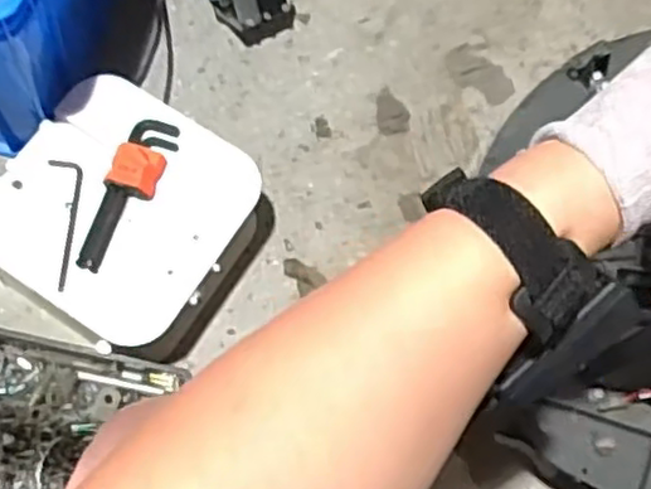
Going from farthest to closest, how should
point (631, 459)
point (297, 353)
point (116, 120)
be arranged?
1. point (116, 120)
2. point (631, 459)
3. point (297, 353)

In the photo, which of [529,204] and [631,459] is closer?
[529,204]

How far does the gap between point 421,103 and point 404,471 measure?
0.780 metres

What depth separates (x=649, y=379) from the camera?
2.466ft

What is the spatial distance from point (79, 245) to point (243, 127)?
0.888 ft

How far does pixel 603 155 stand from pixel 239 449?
176 millimetres

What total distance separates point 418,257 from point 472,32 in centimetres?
82.5

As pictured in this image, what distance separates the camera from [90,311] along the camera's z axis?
2.628 ft

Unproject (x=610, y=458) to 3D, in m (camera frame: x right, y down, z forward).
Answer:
(0.245, 0.185, 0.755)

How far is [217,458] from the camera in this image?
28.2cm

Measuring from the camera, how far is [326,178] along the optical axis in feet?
3.287

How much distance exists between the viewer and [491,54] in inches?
42.83

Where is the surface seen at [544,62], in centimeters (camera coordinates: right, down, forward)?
(28.2, -23.8, 109.6)

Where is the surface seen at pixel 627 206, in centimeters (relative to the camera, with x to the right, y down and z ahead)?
(11.4, -1.5, 32.7)

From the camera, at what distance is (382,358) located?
29.9 centimetres

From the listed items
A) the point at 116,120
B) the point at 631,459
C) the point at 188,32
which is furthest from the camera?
the point at 188,32

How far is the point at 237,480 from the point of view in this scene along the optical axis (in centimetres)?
28.0

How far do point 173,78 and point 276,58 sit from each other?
0.437 ft

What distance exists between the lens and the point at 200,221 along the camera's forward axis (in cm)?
83.9

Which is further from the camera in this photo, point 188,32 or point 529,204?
point 188,32

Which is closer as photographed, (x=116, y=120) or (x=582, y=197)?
(x=582, y=197)

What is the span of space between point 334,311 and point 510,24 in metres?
0.885

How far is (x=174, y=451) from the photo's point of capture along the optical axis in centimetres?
28.6
